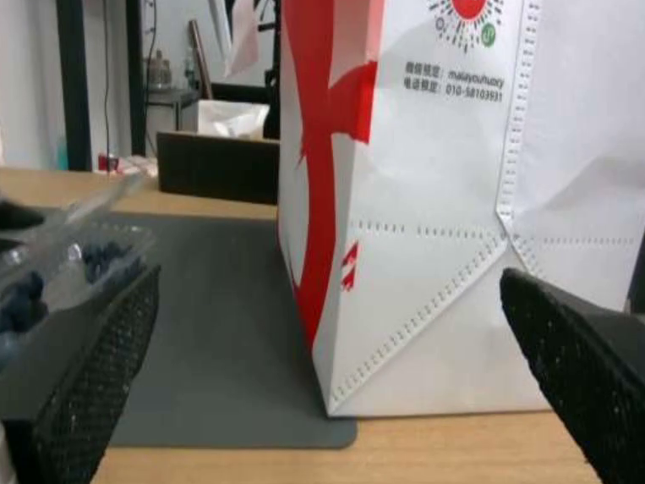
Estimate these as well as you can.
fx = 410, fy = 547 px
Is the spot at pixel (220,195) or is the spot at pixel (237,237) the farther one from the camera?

the spot at pixel (220,195)

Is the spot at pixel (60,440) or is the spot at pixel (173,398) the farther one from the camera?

the spot at pixel (173,398)

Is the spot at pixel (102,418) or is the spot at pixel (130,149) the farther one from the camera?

the spot at pixel (130,149)

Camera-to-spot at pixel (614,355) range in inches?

about 3.3in

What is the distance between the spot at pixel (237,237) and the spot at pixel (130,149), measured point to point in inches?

about 40.1in

